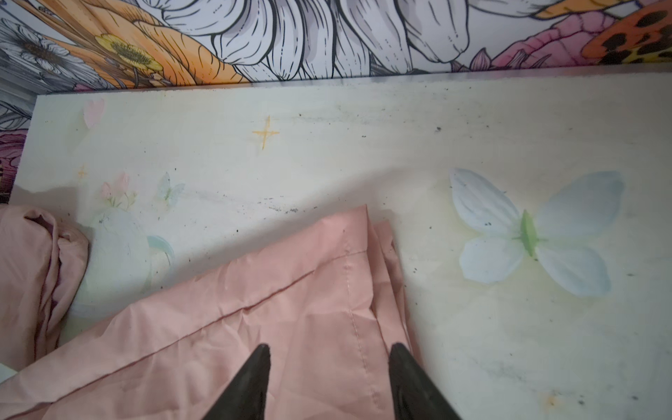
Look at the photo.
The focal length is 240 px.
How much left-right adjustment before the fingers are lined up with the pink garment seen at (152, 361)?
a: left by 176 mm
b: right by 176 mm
a
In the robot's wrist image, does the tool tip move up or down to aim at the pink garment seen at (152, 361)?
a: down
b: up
a
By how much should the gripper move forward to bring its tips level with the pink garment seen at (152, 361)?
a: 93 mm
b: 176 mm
a
